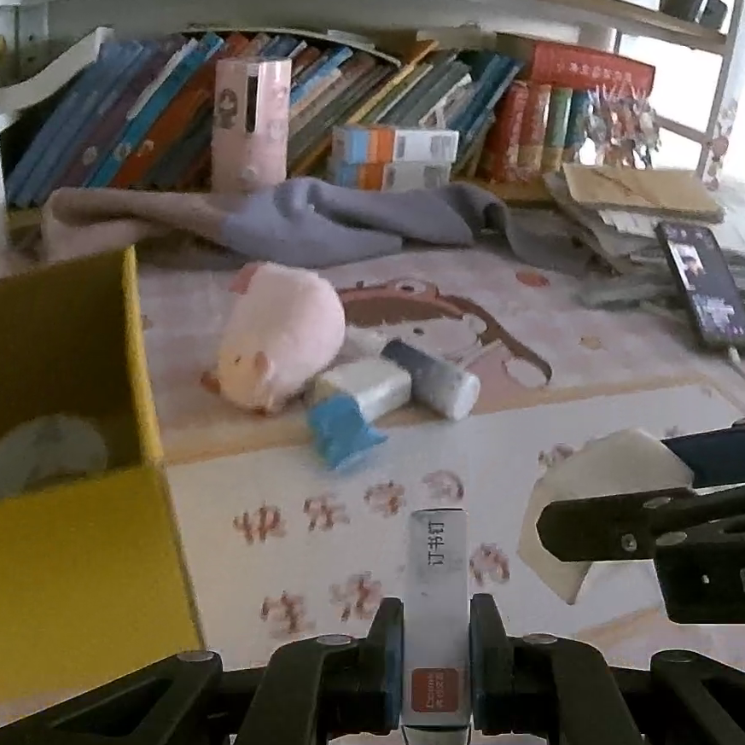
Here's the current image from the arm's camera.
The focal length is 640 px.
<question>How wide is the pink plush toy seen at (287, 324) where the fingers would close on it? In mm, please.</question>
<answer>Maybe 80 millimetres.</answer>
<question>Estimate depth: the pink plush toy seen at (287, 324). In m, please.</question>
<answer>It's roughly 0.404 metres from the lens.</answer>
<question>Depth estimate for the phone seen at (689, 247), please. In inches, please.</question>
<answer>Looks like 24.9 inches.</answer>
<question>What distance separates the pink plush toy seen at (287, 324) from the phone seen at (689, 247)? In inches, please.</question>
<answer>I'd say 18.1 inches.</answer>
